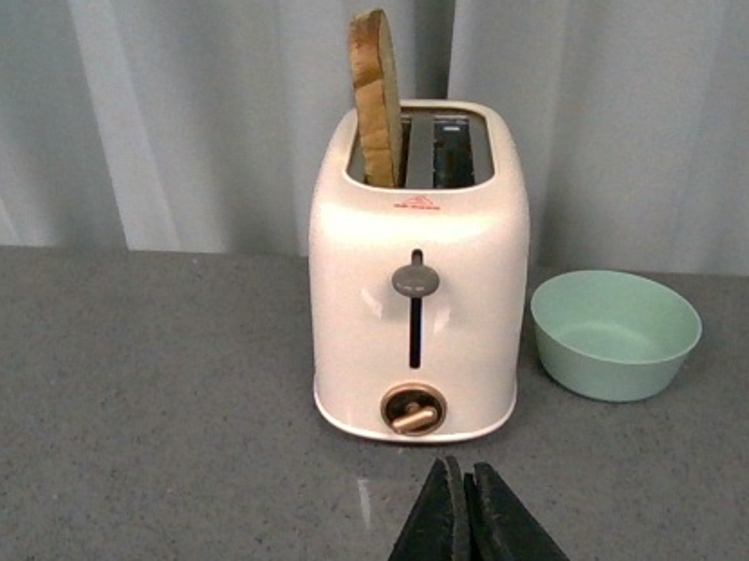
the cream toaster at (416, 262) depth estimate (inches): 15.0
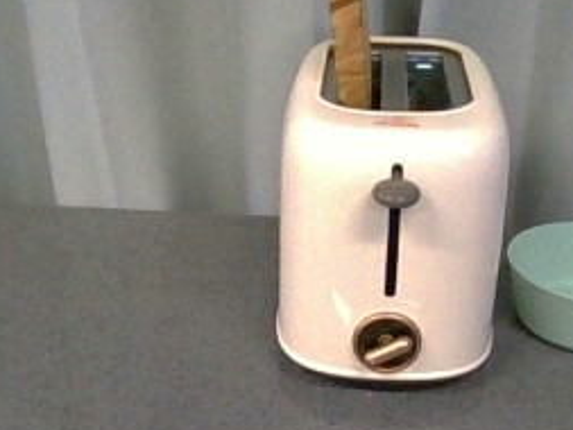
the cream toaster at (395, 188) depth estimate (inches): 18.0
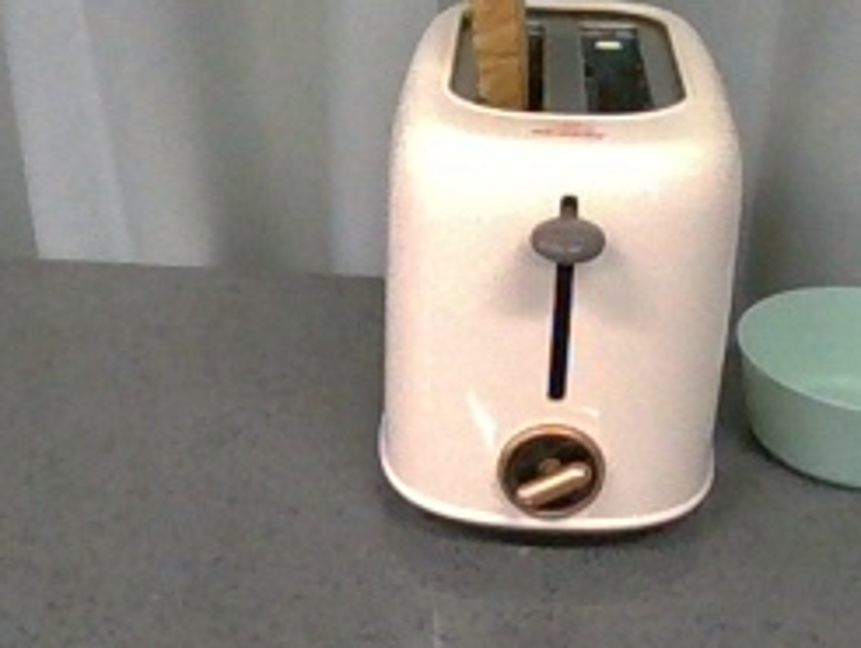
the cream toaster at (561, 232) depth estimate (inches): 18.1
